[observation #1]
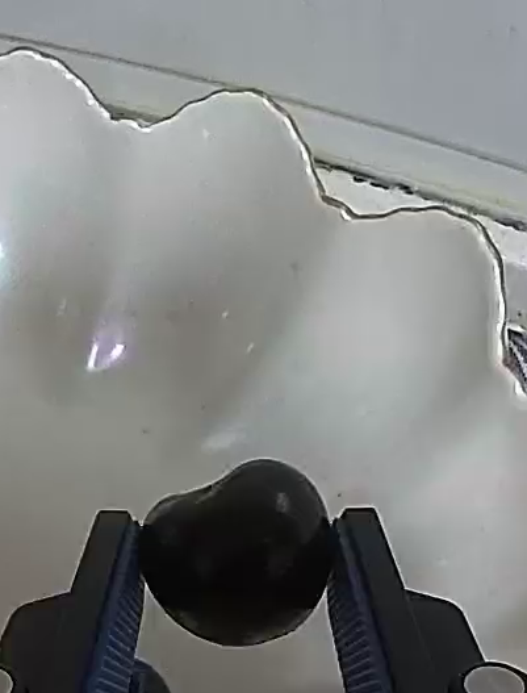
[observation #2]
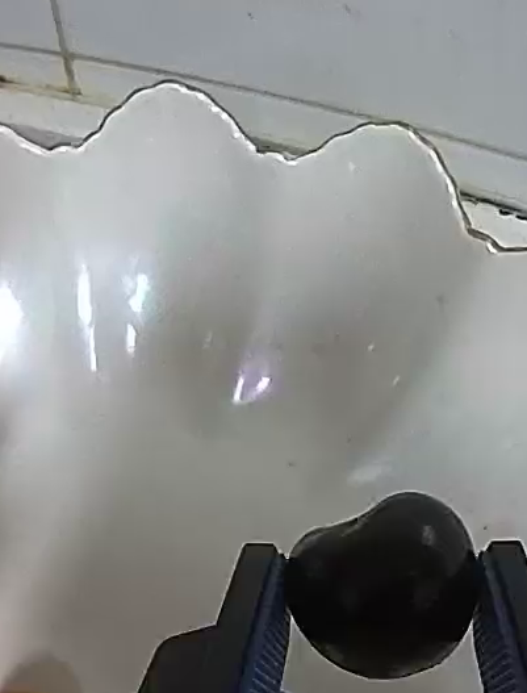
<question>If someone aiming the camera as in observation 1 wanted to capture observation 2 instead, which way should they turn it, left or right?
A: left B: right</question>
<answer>A</answer>
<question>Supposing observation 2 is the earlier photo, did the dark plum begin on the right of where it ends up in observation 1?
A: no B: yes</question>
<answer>B</answer>
